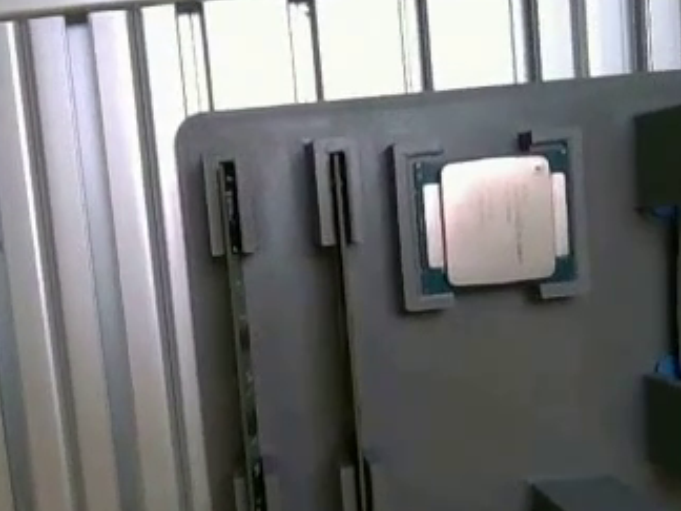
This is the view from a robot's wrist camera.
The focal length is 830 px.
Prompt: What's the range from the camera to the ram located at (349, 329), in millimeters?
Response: 294 millimeters.

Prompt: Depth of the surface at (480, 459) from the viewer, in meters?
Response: 0.308 meters.

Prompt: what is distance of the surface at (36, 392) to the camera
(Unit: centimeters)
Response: 29.1 centimeters.

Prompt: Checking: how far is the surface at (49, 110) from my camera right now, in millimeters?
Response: 291 millimeters.

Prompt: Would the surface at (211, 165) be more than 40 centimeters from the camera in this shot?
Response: No.

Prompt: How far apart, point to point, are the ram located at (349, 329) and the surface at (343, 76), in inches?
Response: 3.6 inches.

